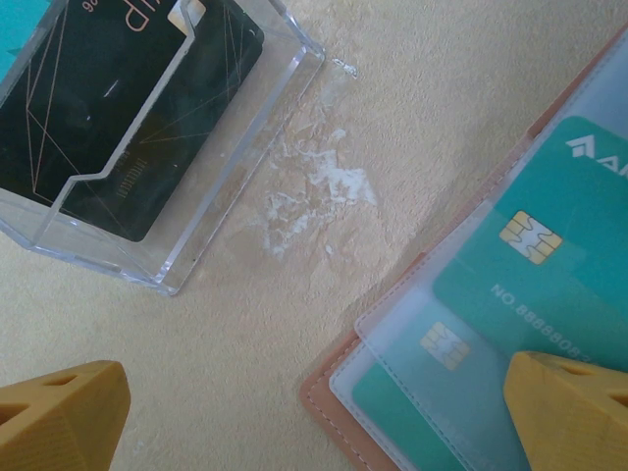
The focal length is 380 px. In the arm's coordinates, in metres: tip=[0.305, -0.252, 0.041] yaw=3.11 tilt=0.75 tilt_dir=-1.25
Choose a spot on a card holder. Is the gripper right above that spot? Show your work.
Card holder: pixel (329, 397)
Where the gripper would land: (337, 364)
Gap right in the picture ≈ -0.003 m
Gap up in the picture ≈ -0.010 m
Picture right, in the arm's axes = (cos(yaw), sin(yaw)) = (cos(3.11), sin(3.11)) = (-1.000, 0.032)
Picture up, in the arm's axes = (-sin(yaw), cos(yaw)) = (-0.032, -1.000)
Move = gap right × picture right + gap up × picture up = -0.003 × (-1.000, 0.032) + (-0.010) × (-0.032, -1.000) = (0.003, 0.010) m
Target = tip + move = (0.305, -0.252) + (0.003, 0.010) = (0.308, -0.242) m
Distance to move = √(0.003² + 0.010²) = 0.010 m
Lined up (within 0.02 m)? 0.010 < 0.02, so yes
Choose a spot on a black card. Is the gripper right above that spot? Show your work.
Black card: pixel (118, 108)
Where the gripper would land: (337, 364)
Gap right in the picture ≈ -0.059 m
Gap up in the picture ≈ 0.075 m
Picture right, in the arm's axes = (cos(yaw), sin(yaw)) = (cos(3.11), sin(3.11)) = (-1.000, 0.032)
Picture up, in the arm's axes = (-sin(yaw), cos(yaw)) = (-0.032, -1.000)
Move = gap right × picture right + gap up × picture up = -0.059 × (-1.000, 0.032) + 0.075 × (-0.032, -1.000) = (0.057, -0.077) m
Target = tip + move = (0.305, -0.252) + (0.057, -0.077) = (0.362, -0.329) m
Distance to move = √(0.057² + (-0.077)²) = 0.096 m
Lined up (within 0.02 m)? 0.096 ≥ 0.02, so no
